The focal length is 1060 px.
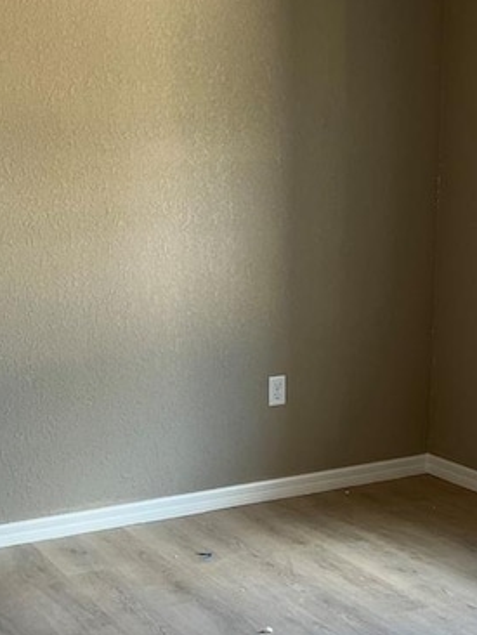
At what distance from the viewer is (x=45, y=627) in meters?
3.07

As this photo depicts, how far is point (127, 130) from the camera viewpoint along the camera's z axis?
3872 millimetres

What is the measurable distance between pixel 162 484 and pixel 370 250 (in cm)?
130

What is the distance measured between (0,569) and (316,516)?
1.27 meters

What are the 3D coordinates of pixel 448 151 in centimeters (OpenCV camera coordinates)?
(86, -67, 451)

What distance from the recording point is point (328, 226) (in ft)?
14.2

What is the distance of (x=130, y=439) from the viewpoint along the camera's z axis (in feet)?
13.1

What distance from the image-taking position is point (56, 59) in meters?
3.73

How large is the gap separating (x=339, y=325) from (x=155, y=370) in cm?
85

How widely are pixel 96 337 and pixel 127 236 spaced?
39 centimetres

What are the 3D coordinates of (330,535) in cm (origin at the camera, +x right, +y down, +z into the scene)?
(34, 81, 389)

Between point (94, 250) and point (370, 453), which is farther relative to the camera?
point (370, 453)

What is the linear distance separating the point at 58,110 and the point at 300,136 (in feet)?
3.28

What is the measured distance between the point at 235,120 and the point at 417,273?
1069 mm

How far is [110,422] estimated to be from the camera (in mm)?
3943

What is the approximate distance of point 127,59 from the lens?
3.85 meters

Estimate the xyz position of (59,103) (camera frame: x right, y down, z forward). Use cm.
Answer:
(-62, -74, 374)

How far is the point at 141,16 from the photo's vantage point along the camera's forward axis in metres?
3.87

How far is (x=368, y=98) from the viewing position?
438 cm

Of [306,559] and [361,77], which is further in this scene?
[361,77]

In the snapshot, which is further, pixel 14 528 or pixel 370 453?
pixel 370 453
